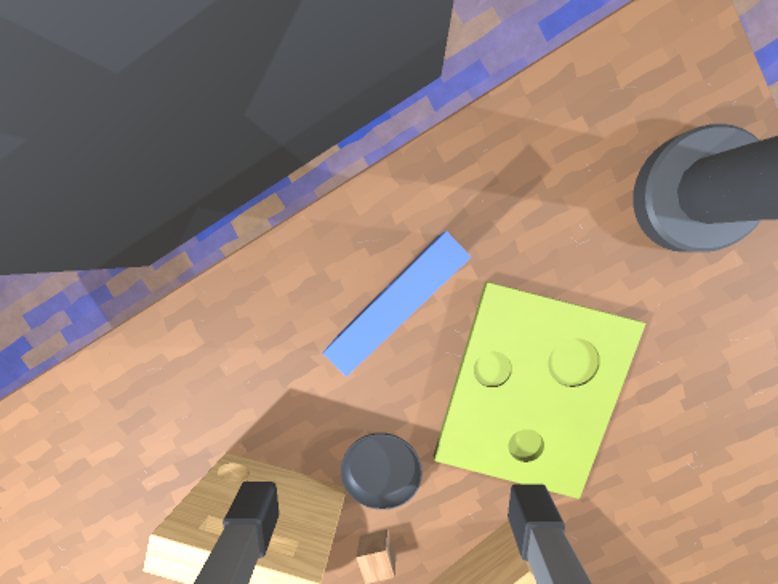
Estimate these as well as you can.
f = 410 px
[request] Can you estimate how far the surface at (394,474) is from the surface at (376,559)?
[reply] approximately 72 mm
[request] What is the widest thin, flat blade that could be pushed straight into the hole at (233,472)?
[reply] approximately 26 mm
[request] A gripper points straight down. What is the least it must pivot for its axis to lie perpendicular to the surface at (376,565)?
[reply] approximately 0 deg
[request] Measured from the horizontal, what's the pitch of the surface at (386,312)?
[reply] approximately 0 deg
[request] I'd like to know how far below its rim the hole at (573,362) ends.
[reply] approximately 3 mm
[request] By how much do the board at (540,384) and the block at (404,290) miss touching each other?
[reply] approximately 30 mm
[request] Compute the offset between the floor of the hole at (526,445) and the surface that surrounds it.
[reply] approximately 9 mm
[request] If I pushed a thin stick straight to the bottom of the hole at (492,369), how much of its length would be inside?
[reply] approximately 4 mm
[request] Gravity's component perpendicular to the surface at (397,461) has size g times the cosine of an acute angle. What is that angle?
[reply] approximately 0 deg
